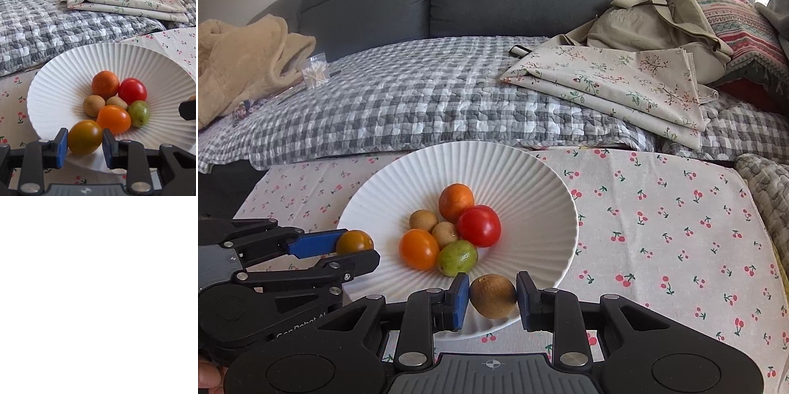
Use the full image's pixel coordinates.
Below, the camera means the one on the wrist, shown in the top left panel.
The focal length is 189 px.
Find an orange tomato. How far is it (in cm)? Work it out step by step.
Position in the image: (113, 119)
Opposite edges: (99, 111), (129, 128)
Span in the image = √((129 - 99)² + (128 - 111)²) = 34 px
Actual span ≈ 3.8 cm
Distance from the camera = focal length · actual span / span in the image = 189 · 3.8 / 34 = 21.1 cm
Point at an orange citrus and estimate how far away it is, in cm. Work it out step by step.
Position in the image: (104, 82)
Opposite edges: (93, 77), (117, 91)
Span in the image = √((117 - 93)² + (91 - 77)²) = 28 px
Actual span ≈ 3.6 cm
Distance from the camera = focal length · actual span / span in the image = 189 · 3.6 / 28 = 24.3 cm
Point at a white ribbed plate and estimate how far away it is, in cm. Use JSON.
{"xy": [168, 80], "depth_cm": 24.7}
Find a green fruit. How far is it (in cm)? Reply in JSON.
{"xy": [139, 113], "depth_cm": 20.4}
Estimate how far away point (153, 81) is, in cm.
25.8
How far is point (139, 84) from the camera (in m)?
0.233
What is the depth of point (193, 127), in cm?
17.6
